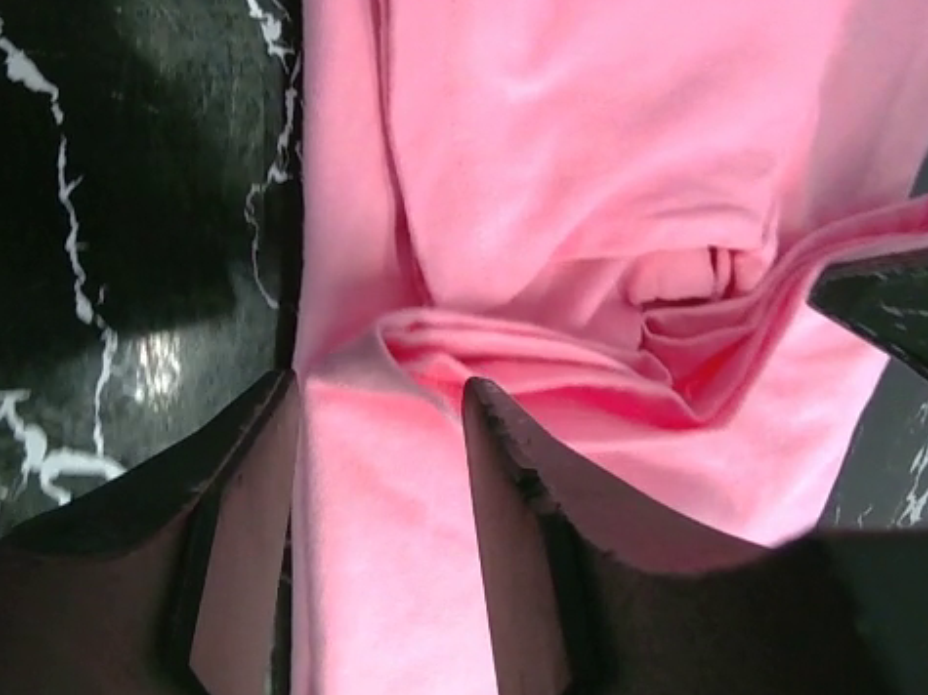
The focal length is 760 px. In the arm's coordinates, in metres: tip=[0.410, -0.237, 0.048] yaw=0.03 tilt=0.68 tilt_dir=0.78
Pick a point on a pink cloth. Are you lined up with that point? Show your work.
Pink cloth: pixel (632, 67)
Going straight down, the gripper lands at: (332, 353)
Error right in the picture ≈ 0.078 m
Error up in the picture ≈ 0.057 m
Picture right, in the arm's axes = (cos(yaw), sin(yaw)) = (cos(0.03), sin(0.03)) = (1.000, 0.030)
Picture up, in the arm's axes = (-sin(yaw), cos(yaw)) = (-0.030, 1.000)
Move = error right · picture right + error up · picture up = 0.078 · (1.000, 0.030) + 0.057 · (-0.030, 1.000) = (0.076, 0.059) m
Target = tip + move = (0.410, -0.237) + (0.076, 0.059) = (0.486, -0.178) m
Distance to move = √(0.076² + 0.059²) = 0.096 m
Lined up (within 0.02 m)? 0.096 ≥ 0.02, so no
